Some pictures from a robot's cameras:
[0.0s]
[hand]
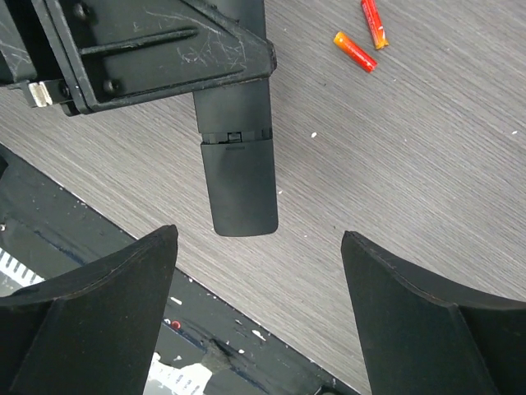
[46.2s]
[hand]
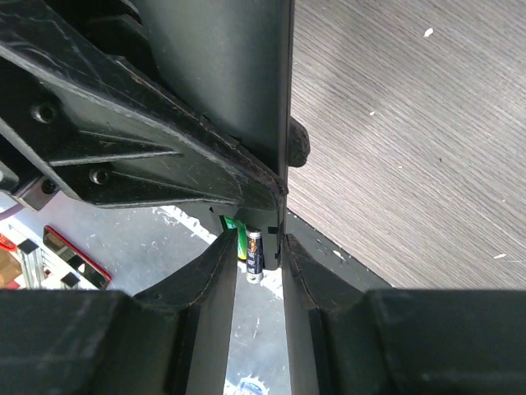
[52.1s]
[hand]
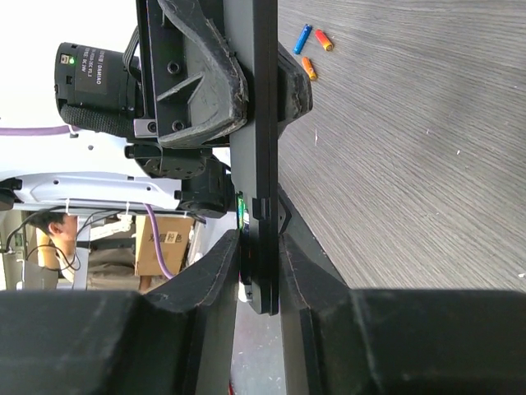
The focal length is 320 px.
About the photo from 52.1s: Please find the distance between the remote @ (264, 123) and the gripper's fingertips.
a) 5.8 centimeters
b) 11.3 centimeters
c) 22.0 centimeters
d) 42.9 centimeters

a

